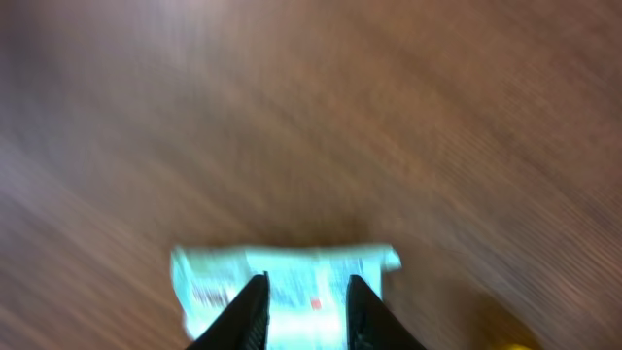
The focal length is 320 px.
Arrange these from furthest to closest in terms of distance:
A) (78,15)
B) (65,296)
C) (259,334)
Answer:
1. (65,296)
2. (78,15)
3. (259,334)

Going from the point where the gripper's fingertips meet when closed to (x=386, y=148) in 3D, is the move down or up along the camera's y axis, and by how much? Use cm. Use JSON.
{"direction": "up", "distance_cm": 5.0}

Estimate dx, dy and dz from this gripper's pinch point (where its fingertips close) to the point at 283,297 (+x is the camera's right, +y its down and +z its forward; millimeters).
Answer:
(-14, 36, 86)

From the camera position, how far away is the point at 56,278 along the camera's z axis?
0.198m

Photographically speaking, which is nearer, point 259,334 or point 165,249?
point 259,334

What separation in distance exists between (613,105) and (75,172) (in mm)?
317

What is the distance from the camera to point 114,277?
7.76 inches

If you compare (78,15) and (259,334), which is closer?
(259,334)

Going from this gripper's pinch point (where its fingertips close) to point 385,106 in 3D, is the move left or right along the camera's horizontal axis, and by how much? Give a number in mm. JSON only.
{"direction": "right", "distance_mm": 44}

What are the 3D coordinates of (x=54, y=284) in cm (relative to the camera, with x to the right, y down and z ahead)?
(-16.1, 7.0, 19.9)

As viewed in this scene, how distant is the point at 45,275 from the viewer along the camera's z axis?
198mm

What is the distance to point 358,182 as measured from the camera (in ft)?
0.610

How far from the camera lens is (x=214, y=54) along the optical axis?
178 millimetres

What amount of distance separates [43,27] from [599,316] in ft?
1.223

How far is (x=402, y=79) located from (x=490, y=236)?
108mm

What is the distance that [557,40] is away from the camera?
0.570ft

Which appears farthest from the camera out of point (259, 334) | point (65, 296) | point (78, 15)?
point (65, 296)

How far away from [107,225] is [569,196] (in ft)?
0.914

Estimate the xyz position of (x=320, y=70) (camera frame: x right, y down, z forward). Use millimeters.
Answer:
(7, -59, 178)

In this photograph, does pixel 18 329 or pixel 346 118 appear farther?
pixel 18 329

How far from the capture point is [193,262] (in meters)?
0.188

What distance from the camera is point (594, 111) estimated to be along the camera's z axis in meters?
0.178

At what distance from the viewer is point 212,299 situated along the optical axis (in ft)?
0.613

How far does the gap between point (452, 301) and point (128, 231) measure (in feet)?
0.672

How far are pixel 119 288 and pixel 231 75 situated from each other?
0.494 ft

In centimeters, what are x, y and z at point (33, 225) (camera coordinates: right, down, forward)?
(-17.0, 3.2, 19.4)

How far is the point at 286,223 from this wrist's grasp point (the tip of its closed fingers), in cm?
9.6
